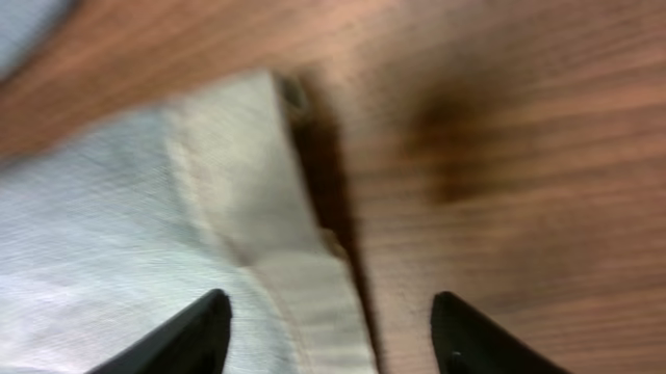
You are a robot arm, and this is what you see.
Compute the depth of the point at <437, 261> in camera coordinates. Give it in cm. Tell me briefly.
The camera is 13.3 cm from the point at <437, 261>.
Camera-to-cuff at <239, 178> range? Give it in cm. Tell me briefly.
13.9 cm from the camera.
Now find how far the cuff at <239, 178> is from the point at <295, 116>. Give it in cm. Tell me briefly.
It's about 3.5 cm.
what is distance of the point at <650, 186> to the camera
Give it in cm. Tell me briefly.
The camera is 11.1 cm from the point at <650, 186>.
